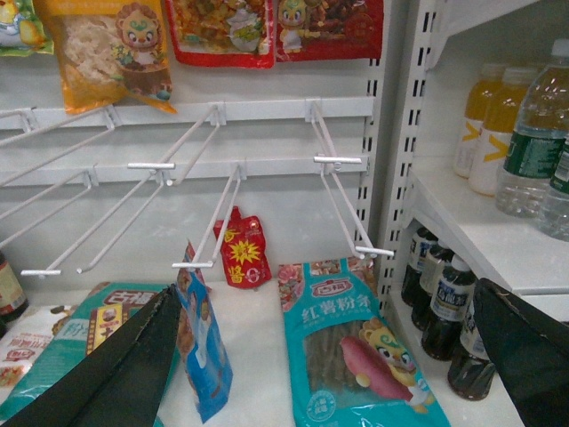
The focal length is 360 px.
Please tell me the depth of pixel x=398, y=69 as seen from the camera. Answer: About 59.6 centimeters
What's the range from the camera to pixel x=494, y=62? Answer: About 56.6 centimeters
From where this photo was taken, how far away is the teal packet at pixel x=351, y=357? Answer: About 52.3 centimeters
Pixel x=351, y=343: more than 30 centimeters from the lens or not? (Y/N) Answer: Y
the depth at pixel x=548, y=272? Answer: About 38.4 centimeters
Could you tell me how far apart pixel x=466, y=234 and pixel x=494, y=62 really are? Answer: About 31.2 centimeters
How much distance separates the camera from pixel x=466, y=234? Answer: About 45.3 centimeters
